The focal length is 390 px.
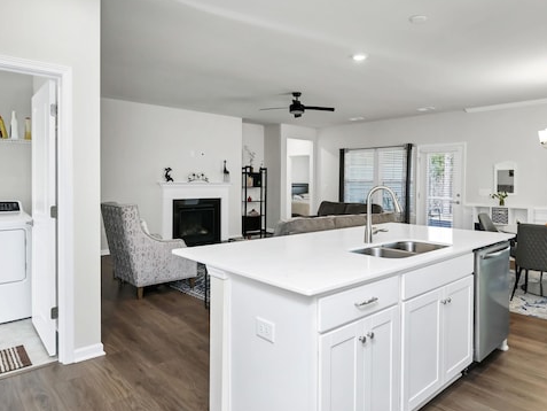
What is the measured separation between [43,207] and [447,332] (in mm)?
2995

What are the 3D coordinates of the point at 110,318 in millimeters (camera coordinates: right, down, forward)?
(-1513, 1049, 3724)

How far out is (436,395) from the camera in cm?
236

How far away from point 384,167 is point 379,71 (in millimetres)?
3979

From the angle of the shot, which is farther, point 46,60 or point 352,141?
point 352,141

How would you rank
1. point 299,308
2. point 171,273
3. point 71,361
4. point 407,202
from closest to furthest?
point 299,308 < point 71,361 < point 171,273 < point 407,202

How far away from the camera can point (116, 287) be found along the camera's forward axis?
4774 mm

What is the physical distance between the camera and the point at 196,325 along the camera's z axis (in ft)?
11.7

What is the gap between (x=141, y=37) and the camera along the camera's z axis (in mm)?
3679

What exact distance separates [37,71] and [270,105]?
4.66m

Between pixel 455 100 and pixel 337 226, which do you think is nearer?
pixel 337 226

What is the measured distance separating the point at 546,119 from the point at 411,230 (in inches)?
179

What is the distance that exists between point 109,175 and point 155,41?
332 cm

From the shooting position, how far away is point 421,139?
25.6 ft

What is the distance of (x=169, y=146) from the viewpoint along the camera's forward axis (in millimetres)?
7210

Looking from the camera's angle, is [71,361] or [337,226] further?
[337,226]

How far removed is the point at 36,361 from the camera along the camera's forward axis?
9.39ft

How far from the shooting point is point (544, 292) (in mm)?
4566

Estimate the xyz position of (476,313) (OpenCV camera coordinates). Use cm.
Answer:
(138, 73, 261)

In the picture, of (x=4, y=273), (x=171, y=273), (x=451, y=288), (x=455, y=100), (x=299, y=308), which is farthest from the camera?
(x=455, y=100)

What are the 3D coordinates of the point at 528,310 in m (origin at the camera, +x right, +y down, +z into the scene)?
(2.61, 1.07, 3.93)

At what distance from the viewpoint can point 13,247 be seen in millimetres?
3577

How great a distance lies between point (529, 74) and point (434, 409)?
4294 millimetres
